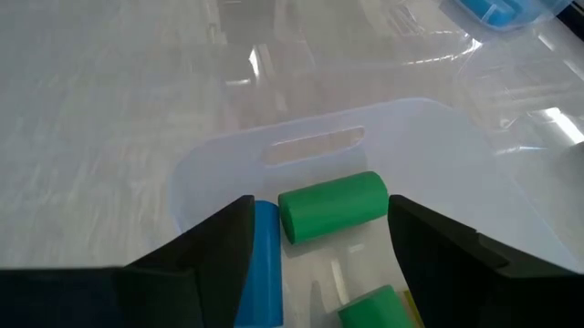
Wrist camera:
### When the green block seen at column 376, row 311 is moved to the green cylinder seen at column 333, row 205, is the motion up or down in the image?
up

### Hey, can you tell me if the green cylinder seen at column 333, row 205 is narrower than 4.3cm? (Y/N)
Y

